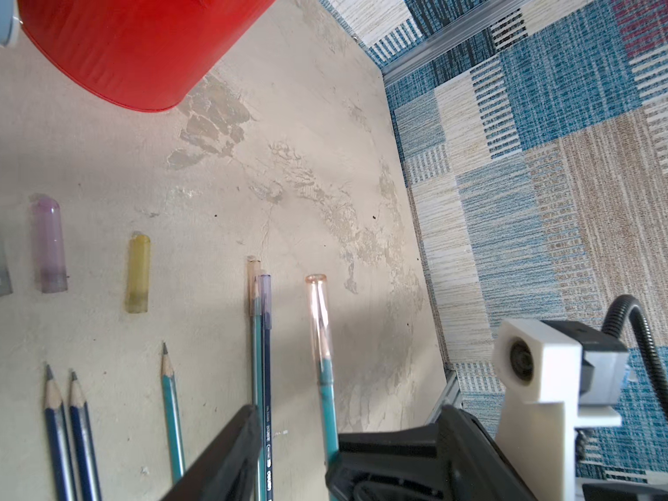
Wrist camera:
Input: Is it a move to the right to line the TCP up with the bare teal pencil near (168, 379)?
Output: No
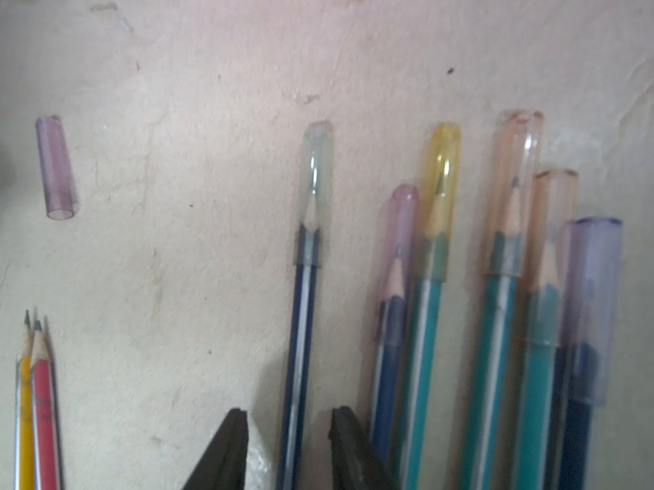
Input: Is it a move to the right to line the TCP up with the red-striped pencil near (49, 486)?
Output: No
